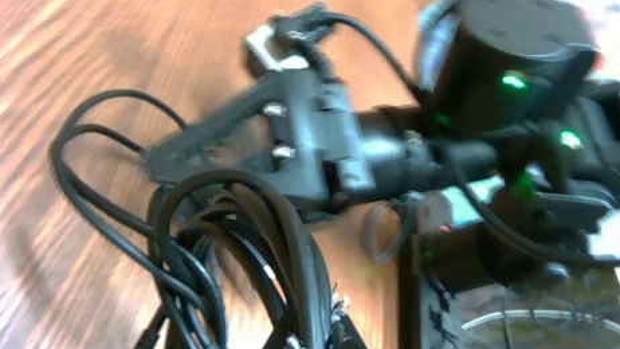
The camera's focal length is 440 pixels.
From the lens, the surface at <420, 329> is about 37.9 cm away.
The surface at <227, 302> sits 28.8 cm from the camera.
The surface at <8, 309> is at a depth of 20.7 cm.
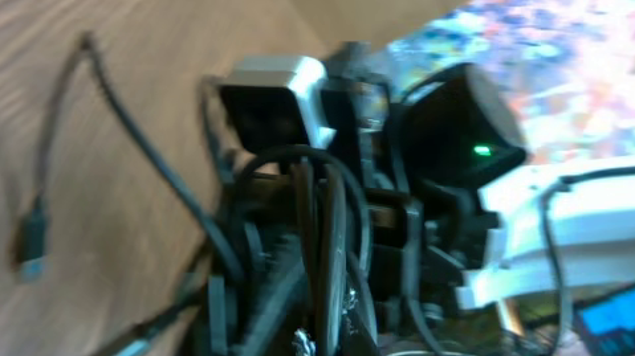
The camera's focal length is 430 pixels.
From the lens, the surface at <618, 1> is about 74.9 cm away.
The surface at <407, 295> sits 21.0 cm from the camera.
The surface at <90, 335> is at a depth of 27.6 cm.
